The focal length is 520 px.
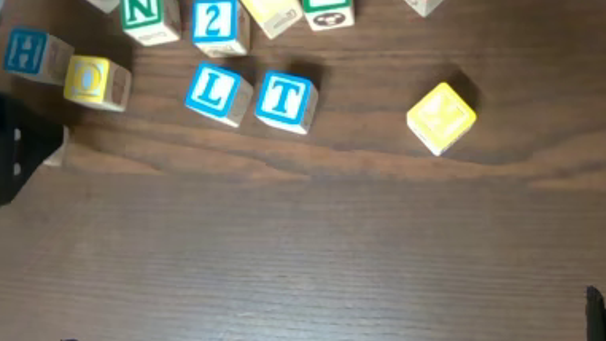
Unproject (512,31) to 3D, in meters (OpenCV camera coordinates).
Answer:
(0.135, -0.090, 0.327)

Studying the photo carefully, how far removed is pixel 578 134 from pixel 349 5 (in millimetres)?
163

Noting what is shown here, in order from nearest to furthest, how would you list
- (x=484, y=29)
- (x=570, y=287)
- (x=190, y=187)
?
(x=570, y=287) < (x=484, y=29) < (x=190, y=187)

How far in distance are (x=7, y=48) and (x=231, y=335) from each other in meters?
0.25

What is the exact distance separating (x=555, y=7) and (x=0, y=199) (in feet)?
1.16

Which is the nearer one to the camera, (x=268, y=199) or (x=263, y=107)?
(x=263, y=107)

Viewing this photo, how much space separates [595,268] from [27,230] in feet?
1.26

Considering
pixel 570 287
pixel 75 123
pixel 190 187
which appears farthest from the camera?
pixel 75 123

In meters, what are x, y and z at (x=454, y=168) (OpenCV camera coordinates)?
(0.096, -0.001, 0.325)

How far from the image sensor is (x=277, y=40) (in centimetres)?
35.8

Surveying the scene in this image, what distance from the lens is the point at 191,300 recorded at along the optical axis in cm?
35.0

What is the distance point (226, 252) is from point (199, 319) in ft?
0.16

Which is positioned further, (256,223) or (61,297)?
(61,297)

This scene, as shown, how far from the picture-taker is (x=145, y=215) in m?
0.36

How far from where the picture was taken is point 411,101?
0.34 m

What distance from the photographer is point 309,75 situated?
35.1 centimetres

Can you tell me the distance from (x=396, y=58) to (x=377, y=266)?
137 millimetres

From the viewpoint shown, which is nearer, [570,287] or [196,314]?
[570,287]

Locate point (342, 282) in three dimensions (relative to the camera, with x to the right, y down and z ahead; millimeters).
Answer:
(26, 72, 331)

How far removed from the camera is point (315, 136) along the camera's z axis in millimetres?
345

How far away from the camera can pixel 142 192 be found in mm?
366

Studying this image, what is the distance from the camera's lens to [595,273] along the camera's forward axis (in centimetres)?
30.2

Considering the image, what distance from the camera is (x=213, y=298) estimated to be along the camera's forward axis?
34.7 centimetres
